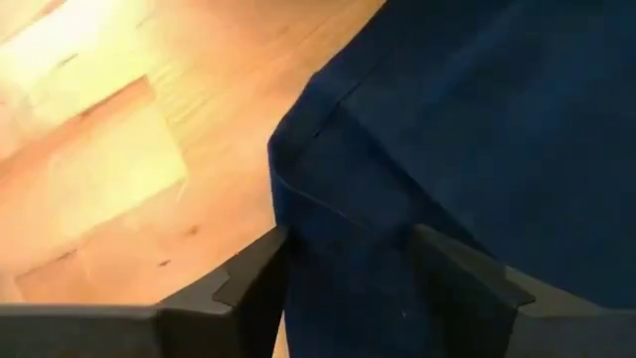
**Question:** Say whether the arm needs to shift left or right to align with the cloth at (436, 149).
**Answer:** Right.

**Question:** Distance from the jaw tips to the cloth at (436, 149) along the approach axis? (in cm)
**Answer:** 0.7 cm.

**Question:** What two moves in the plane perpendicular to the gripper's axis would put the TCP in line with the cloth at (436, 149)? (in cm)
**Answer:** 2.8 cm to the right; 2.9 cm up.

